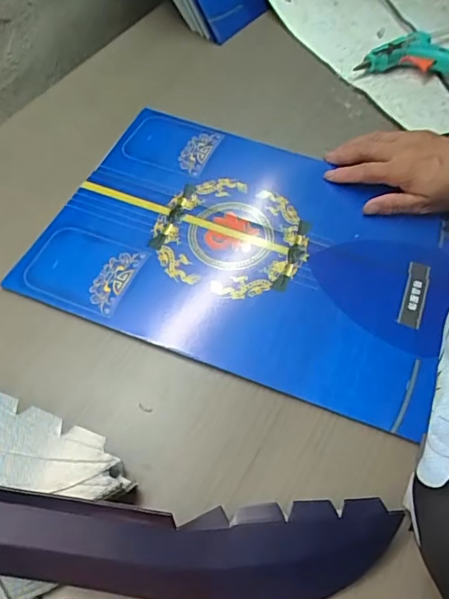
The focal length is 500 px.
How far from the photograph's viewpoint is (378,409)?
1.291 feet

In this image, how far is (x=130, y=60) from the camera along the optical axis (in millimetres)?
642

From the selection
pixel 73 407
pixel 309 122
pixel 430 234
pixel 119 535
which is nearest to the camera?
pixel 119 535

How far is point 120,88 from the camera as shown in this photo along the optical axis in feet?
2.157

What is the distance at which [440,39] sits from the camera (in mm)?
708

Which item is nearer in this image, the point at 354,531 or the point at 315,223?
the point at 354,531

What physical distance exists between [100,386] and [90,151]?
1.225 feet

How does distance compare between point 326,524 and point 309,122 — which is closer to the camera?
point 326,524

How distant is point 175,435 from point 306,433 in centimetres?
10.1

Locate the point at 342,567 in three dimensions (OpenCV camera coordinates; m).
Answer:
(0.078, 0.177, 0.323)

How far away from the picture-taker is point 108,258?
0.468 m

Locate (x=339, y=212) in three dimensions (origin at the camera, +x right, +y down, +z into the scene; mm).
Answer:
(119, -90, 518)

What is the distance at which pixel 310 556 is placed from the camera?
12.69 inches

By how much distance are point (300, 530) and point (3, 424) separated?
0.214 meters

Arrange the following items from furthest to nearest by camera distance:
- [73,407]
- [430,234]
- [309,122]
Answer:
[309,122]
[430,234]
[73,407]

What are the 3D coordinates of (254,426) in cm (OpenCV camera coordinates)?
(2.4, 9.9, 38.5)

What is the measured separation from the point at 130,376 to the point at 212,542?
5.77 inches

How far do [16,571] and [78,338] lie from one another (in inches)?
7.09

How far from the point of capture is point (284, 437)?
38.0 cm

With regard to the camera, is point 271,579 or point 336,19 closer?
point 271,579

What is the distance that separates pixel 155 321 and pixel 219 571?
0.669ft

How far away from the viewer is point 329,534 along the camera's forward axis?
32.6cm

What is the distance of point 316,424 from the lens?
0.386m
